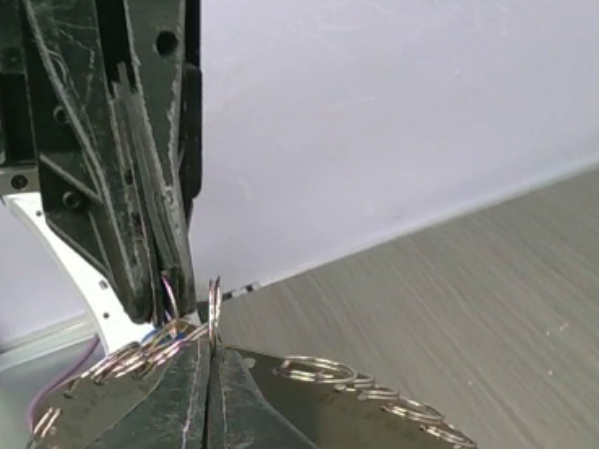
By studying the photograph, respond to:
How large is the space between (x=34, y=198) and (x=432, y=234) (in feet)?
1.691

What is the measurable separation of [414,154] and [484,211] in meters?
0.120

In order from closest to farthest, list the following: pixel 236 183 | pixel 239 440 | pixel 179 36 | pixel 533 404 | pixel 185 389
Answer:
pixel 239 440 → pixel 185 389 → pixel 179 36 → pixel 533 404 → pixel 236 183

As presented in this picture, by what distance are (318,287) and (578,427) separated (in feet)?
1.114

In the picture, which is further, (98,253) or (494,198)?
(494,198)

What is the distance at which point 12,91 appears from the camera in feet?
0.696

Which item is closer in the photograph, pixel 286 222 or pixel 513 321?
pixel 513 321

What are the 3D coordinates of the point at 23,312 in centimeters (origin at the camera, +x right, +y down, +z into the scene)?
(-37.3, 11.7, 81.6)

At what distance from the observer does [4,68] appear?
7.79 inches

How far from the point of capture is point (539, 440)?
556 mm

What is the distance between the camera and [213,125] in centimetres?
79.3

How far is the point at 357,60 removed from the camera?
0.816m

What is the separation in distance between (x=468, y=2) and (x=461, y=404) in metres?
0.492

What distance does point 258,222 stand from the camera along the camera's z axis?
34.51 inches

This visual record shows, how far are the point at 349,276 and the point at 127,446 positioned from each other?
0.738m

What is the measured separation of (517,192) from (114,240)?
81.7 cm

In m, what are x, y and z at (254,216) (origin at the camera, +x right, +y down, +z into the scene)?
(-0.063, -0.010, 0.869)

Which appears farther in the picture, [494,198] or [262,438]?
[494,198]

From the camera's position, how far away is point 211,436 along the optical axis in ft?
0.292

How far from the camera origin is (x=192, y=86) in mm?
226

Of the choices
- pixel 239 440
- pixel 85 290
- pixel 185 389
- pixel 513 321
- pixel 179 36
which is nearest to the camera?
pixel 239 440

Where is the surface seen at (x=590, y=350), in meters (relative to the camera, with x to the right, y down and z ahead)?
(0.276, 0.123, 0.633)

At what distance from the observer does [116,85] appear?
18.6 cm
